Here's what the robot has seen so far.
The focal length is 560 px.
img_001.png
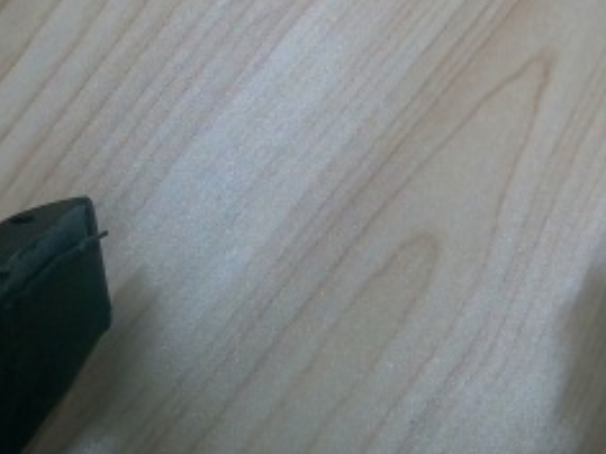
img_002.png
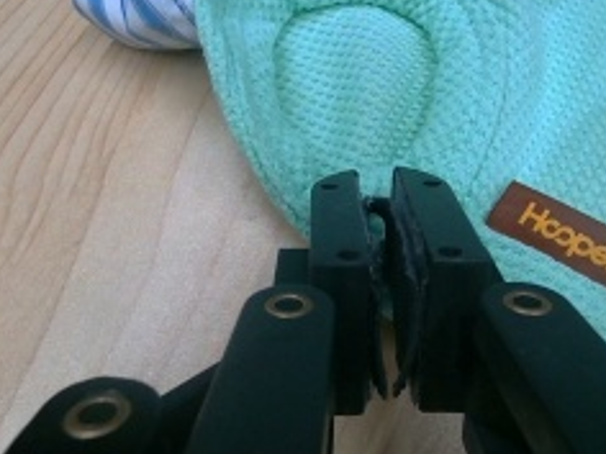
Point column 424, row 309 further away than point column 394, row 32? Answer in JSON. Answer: {"value": false}
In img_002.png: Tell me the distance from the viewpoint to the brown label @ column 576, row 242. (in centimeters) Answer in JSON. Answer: {"value_cm": 9.4}
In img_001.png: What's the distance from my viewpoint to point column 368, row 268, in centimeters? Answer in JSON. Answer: {"value_cm": 9.9}
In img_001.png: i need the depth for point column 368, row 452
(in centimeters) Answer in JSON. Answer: {"value_cm": 8.8}
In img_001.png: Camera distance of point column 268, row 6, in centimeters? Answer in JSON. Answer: {"value_cm": 12.4}
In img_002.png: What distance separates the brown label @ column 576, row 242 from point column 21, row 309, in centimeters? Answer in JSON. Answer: {"value_cm": 10.7}
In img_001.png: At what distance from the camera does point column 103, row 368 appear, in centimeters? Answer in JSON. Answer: {"value_cm": 9.5}
